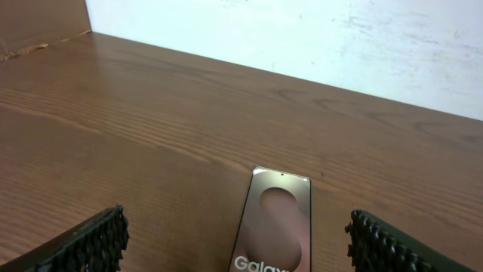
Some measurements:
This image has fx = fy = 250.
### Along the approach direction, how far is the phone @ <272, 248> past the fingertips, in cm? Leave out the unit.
10.2

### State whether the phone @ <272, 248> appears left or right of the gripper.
right

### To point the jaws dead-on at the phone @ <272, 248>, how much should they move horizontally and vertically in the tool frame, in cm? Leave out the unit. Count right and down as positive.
3.1, 13.9

